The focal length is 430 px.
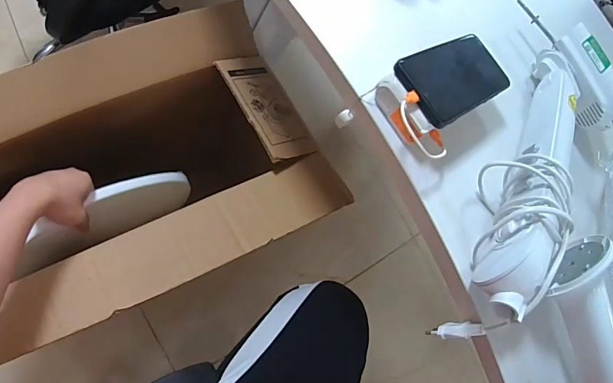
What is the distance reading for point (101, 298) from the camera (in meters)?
0.494

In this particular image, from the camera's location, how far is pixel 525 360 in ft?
1.343

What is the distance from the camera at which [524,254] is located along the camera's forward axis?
0.342 m

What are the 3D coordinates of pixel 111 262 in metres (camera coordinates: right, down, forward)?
(-0.256, 0.094, 0.526)

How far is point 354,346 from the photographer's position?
24.95 inches

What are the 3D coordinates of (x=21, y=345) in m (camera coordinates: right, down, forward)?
(-0.345, 0.191, 0.424)

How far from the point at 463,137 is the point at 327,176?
26.6 centimetres

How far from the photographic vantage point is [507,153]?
497 mm

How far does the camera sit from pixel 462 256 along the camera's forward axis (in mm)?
411

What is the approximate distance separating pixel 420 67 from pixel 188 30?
1.309 ft

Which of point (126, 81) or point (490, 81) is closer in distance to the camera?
point (490, 81)

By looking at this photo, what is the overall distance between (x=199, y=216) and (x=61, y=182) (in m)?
0.201

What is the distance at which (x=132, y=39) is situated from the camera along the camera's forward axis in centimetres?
60.1

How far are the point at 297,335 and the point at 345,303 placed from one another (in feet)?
0.375

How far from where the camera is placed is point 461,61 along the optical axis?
44.9 centimetres

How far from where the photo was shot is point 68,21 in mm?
695

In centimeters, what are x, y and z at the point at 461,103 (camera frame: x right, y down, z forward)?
(16.1, -8.9, 41.8)

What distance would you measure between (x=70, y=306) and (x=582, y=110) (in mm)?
758

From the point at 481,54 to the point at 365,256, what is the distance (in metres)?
0.843
